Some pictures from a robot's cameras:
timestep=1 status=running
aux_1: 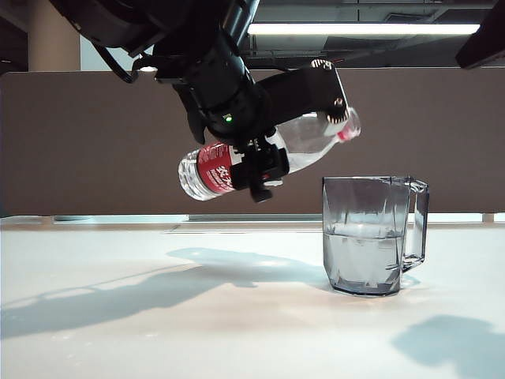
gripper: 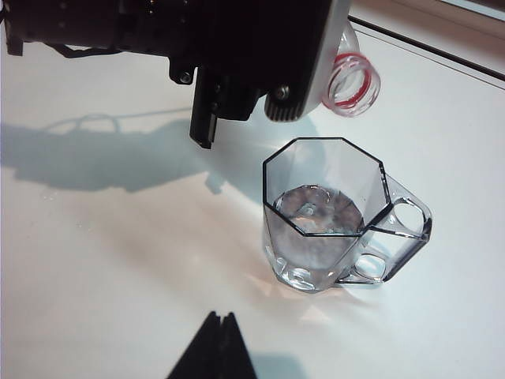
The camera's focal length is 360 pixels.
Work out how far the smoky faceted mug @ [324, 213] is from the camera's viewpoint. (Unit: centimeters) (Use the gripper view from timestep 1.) 30.2 cm
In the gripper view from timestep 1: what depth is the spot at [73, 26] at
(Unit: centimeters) 17.4 cm
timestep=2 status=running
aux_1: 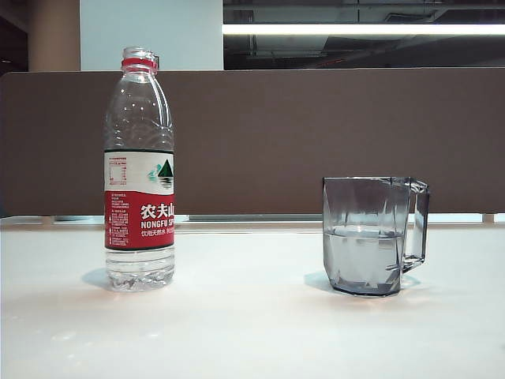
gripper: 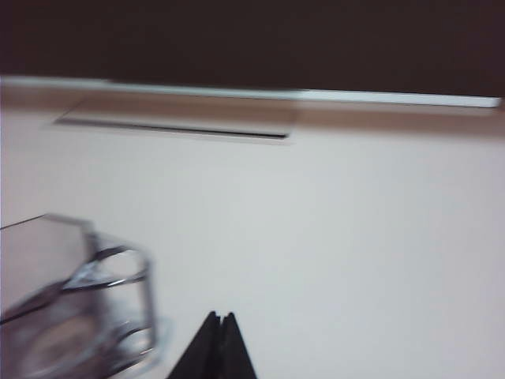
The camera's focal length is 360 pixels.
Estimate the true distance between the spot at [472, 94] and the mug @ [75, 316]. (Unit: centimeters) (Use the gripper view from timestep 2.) 57.7 cm
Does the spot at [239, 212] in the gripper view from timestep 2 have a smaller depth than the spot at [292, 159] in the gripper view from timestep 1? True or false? false
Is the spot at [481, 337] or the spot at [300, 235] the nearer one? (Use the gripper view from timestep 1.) the spot at [300, 235]
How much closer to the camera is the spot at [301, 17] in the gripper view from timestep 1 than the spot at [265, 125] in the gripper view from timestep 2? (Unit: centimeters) 38.8 cm
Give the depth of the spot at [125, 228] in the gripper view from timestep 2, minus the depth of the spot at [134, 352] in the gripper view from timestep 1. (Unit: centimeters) 10.9 cm
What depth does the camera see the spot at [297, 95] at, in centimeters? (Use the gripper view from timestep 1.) 17.3 cm
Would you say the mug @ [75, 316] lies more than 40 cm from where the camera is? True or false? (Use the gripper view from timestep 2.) false
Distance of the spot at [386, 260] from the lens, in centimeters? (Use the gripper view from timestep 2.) 32.4 cm
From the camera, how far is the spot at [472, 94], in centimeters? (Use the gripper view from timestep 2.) 53.6 cm
